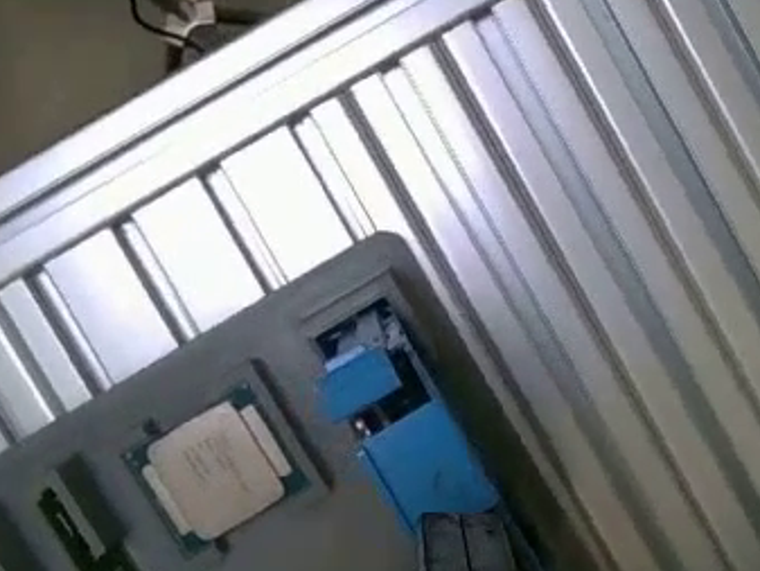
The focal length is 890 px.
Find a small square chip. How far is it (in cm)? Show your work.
Pixel: (213, 468)
Endpoints: (162, 504), (273, 435)
Size in the image = sqrt((273 - 162)^2 + (504 - 435)^2) = 131 px
Physical size: about 4.9 cm
Depth = focal length * physical size / size in the image = 890 * 4.9 / 131 = 33.3 cm
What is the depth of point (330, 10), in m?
0.336
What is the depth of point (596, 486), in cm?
34.7
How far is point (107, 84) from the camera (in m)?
1.151
